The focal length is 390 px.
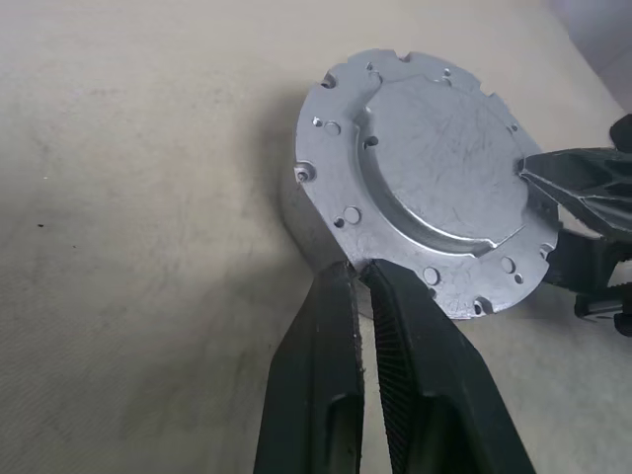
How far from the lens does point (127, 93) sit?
0.410ft

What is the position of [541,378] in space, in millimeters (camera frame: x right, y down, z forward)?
(92, 57, 158)

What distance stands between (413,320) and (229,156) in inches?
3.50

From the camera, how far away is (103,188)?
0.107 m

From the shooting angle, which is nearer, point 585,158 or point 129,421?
point 129,421

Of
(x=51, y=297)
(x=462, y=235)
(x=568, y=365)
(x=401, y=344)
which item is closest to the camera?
(x=401, y=344)

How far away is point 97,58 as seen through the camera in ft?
0.411

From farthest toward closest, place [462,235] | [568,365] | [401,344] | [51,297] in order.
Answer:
[568,365] > [462,235] > [51,297] > [401,344]

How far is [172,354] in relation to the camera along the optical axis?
9.5cm

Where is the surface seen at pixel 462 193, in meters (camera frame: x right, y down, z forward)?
(0.045, -0.014, 0.119)

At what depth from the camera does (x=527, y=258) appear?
12.3 centimetres

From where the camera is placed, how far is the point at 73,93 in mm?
115

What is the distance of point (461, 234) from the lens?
4.43 inches

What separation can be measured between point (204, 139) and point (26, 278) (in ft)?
0.222

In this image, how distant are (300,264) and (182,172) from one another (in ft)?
0.154

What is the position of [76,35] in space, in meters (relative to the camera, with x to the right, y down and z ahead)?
(-0.078, -0.067, 0.125)

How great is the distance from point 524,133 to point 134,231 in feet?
0.451

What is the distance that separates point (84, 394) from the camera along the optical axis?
8.3 centimetres

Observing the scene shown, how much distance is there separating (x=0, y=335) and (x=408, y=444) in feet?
0.276

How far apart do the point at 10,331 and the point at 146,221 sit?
0.040m

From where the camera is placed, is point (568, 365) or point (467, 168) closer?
point (467, 168)

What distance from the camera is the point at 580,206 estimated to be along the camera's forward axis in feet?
0.430

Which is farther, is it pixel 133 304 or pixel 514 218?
pixel 514 218
